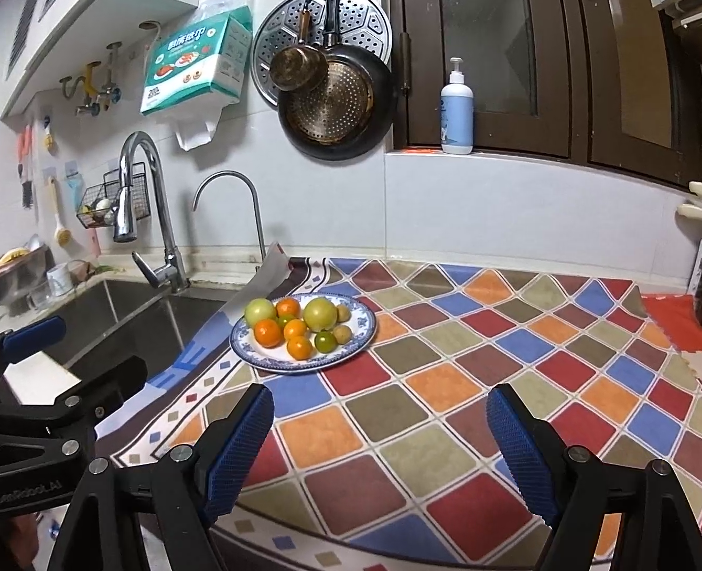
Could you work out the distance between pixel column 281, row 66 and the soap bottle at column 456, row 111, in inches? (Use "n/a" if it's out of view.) 12.4 in.
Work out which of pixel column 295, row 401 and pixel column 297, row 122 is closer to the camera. Pixel column 295, row 401.
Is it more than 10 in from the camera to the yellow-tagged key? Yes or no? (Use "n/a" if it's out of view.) n/a
